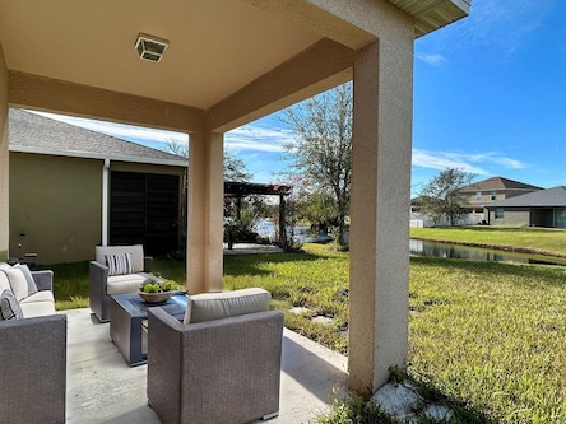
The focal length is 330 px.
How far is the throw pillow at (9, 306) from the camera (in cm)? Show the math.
Endpoints: (7, 289), (7, 320)
Real span ~ 23.1 cm
Span in the image = 320 - 289 = 31 px
Distance = focal length * real span / span in the image = 330 * 23.1 / 31 = 245.9 cm
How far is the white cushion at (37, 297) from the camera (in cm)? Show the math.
Endpoints: (20, 300), (54, 299)
Real span ~ 40.6 cm
Span in the image = sqrt((54 - 20)**2 + (300 - 299)**2) = 34 px
Distance = focal length * real span / span in the image = 330 * 40.6 / 34 = 394.1 cm
